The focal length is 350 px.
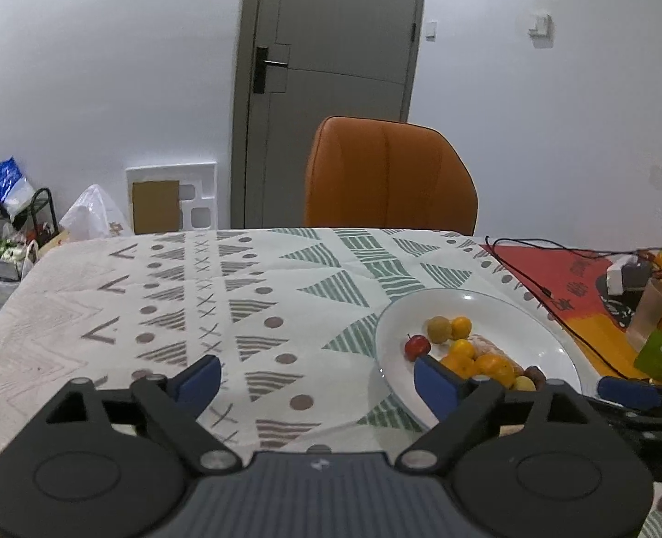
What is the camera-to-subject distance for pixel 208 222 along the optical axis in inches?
64.85

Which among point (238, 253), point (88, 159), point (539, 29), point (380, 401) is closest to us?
point (380, 401)

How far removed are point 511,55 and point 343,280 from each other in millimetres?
1130

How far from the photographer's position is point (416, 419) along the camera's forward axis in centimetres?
21.0

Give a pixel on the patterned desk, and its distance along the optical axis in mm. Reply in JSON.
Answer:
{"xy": [185, 302], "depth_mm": 334}

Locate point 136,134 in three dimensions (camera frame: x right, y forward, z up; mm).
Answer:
(-917, 1350, 649)

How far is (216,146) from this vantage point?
150.6 centimetres

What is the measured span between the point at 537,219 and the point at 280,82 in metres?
1.246

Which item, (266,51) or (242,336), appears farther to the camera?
(266,51)

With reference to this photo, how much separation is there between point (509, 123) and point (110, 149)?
5.663ft

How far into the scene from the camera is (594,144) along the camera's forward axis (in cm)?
70.3

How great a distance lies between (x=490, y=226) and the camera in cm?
119.2

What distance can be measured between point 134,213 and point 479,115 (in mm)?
1616

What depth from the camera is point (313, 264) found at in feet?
1.428

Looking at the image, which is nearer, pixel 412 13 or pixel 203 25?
pixel 203 25

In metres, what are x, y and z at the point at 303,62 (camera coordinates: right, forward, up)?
(-0.123, 1.408, 0.979)

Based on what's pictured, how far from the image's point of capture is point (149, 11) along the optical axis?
1.062 meters

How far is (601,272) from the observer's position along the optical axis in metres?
0.587
